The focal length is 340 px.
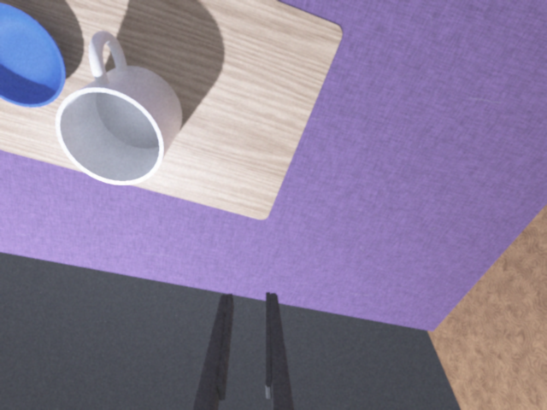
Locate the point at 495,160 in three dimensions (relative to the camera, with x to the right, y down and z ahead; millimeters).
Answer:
(259, -52, 398)

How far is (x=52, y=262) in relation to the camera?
5.849ft

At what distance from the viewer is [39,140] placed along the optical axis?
383 millimetres

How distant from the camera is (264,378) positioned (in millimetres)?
2432

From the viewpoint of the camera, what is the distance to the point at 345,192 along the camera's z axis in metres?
0.424

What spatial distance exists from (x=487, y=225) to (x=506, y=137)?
12.9 cm

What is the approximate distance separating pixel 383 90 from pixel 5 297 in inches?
93.21

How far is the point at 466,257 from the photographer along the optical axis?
0.486 metres

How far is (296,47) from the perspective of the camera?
0.328 metres

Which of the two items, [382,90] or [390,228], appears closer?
[382,90]

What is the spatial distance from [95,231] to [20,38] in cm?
23.8

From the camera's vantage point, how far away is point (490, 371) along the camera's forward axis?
0.459 m

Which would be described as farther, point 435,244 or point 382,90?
point 435,244

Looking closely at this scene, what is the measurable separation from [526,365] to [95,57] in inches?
22.16

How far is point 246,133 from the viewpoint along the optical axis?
378mm

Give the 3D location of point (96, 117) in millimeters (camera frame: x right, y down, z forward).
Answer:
(-185, -91, 356)

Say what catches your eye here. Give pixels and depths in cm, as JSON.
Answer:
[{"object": "mug", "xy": [115, 122], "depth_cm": 36.7}, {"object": "bowl", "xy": [28, 61], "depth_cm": 33.1}]

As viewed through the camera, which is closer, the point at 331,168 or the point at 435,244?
the point at 331,168
